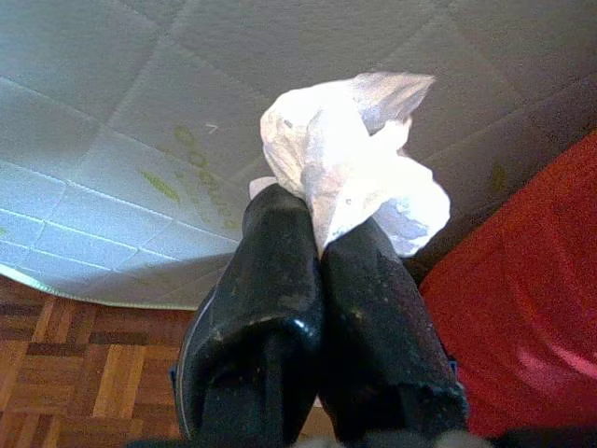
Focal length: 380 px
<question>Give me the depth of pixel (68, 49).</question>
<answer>Close to 199 mm.</answer>
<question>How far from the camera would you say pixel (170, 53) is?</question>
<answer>That's 200 mm.</answer>
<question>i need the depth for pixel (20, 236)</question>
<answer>The camera is 454 mm from pixel (20, 236).</answer>
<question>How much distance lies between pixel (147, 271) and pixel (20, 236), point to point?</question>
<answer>I get 166 mm.</answer>
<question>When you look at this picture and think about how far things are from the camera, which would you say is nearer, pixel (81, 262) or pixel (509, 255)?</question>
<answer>pixel (509, 255)</answer>
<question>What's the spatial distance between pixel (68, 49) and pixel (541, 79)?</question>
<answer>That's roughly 260 mm.</answer>
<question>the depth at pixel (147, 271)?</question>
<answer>The camera is 564 mm from pixel (147, 271).</answer>
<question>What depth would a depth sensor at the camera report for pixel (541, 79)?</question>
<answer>I'd estimate 211 mm.</answer>
